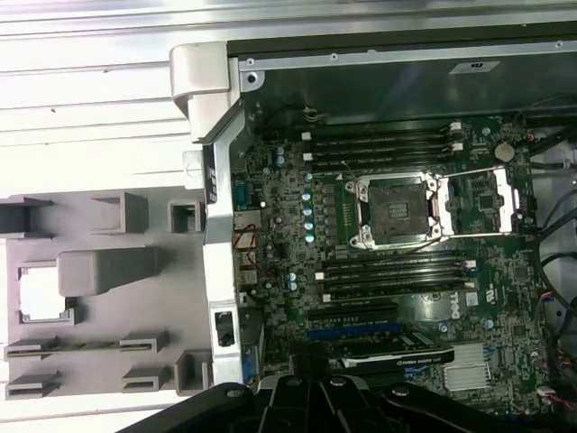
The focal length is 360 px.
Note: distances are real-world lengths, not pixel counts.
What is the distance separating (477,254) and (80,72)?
0.46 m

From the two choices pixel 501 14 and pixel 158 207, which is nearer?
pixel 158 207

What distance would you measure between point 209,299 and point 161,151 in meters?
0.23

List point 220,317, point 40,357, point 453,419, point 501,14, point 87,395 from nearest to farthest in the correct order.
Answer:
point 453,419 < point 220,317 < point 40,357 < point 87,395 < point 501,14

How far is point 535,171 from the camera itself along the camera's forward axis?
1.256 feet

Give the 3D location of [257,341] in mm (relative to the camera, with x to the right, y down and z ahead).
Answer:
(-22, 87, 260)

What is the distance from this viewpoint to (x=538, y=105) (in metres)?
0.35

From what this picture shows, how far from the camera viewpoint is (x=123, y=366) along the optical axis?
361mm

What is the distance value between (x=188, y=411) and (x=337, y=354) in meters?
0.22

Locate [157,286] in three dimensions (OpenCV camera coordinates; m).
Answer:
(-0.133, 0.066, 0.365)

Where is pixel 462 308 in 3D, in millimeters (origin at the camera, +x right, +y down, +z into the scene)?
(178, 88, 359)

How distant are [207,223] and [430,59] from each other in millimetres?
168

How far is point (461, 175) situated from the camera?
0.36 metres

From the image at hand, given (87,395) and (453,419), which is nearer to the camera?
(453,419)

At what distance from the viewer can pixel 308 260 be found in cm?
35.7

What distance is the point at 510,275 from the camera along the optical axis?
1.186 ft

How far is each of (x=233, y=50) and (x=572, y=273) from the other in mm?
405

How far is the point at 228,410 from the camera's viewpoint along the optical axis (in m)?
0.10

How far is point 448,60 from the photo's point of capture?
8.62 inches

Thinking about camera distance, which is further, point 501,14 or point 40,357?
point 501,14

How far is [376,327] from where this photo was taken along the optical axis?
1.161ft

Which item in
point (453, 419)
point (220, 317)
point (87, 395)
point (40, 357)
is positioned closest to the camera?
point (453, 419)

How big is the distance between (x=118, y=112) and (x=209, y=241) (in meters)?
0.25
